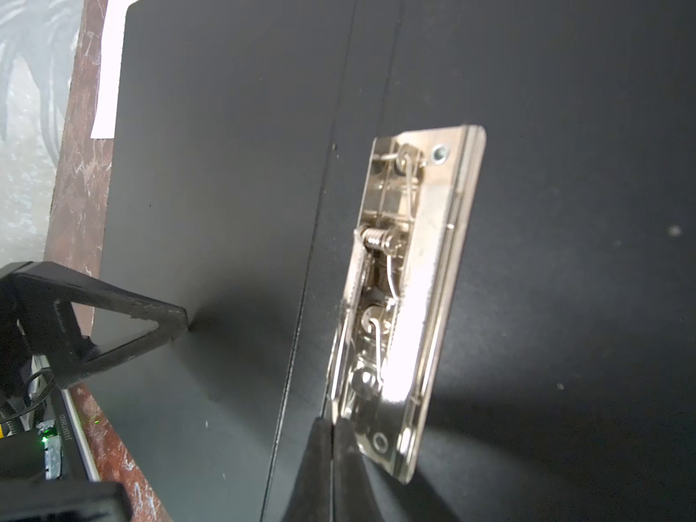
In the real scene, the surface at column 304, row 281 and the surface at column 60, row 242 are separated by 0.390 m, point to point.
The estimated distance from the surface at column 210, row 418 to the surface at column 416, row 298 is 0.126 m.
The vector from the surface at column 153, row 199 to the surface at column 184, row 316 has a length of 0.089 m.
